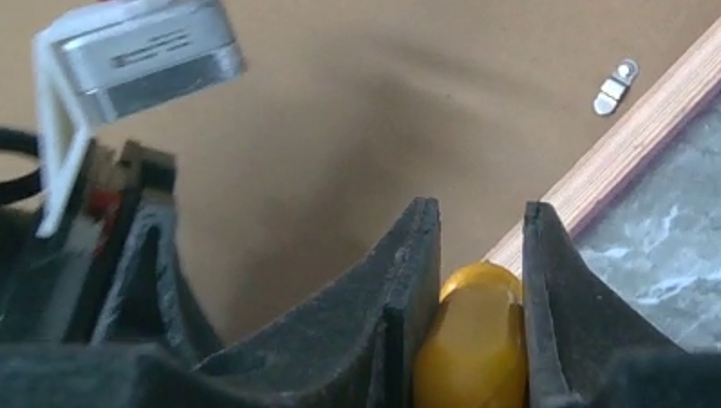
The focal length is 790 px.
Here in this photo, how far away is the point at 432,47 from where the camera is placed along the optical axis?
0.312 m

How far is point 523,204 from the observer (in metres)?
0.290

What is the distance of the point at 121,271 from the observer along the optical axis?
23.2cm

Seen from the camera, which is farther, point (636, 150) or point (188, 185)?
point (188, 185)

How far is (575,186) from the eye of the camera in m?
0.273

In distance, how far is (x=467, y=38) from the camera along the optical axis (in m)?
0.305

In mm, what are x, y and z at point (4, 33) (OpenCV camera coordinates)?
(-176, -88, 428)

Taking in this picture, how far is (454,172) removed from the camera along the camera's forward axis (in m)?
0.304

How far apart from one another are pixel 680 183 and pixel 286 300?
0.534 feet

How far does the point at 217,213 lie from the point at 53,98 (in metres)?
0.137

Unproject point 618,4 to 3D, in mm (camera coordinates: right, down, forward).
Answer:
(97, -75, 278)

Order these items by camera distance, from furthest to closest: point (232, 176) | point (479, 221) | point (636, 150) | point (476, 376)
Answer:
1. point (232, 176)
2. point (479, 221)
3. point (636, 150)
4. point (476, 376)

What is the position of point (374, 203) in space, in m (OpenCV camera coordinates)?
(0.007, -0.001, 0.318)

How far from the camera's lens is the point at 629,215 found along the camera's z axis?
0.920 ft

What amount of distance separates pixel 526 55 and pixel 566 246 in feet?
0.631

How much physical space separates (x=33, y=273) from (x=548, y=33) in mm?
187

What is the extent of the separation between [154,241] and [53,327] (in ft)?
0.105

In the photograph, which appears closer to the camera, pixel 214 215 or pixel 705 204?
pixel 705 204

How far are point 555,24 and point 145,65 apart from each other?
15.1 centimetres

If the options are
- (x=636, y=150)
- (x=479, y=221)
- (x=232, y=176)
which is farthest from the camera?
(x=232, y=176)

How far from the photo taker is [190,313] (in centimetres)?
27.9

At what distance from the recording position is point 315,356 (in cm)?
7.9
